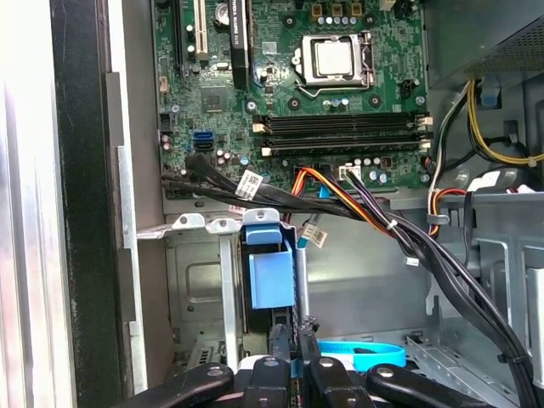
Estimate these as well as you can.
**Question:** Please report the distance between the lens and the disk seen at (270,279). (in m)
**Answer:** Close to 0.162 m.

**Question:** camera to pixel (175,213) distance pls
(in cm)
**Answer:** Somewhere near 30.3 cm.

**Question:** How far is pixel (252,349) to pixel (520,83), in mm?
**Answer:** Close to 367 mm.

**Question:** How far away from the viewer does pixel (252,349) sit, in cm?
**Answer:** Close to 16.6 cm.

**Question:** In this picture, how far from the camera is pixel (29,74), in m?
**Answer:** Estimated at 0.300 m.

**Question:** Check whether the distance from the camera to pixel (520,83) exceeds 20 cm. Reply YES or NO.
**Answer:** YES.

